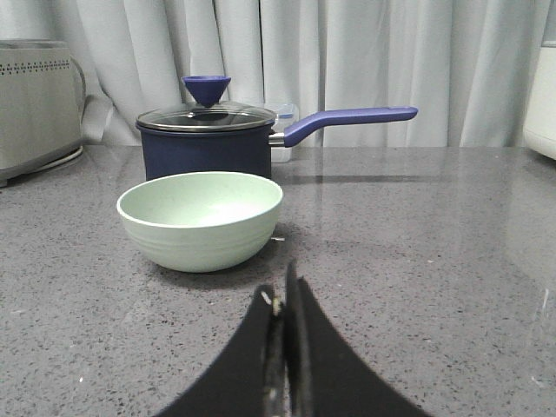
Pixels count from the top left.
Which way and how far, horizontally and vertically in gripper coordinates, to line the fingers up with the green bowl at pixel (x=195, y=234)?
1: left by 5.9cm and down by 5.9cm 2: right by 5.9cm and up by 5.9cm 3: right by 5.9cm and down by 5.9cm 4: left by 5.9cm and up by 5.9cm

1: left by 5.9cm and down by 5.9cm

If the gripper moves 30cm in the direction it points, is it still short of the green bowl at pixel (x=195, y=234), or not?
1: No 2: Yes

1: No

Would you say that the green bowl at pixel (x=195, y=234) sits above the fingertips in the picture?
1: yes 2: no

1: yes

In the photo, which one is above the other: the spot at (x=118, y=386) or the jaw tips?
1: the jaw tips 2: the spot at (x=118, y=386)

1: the jaw tips

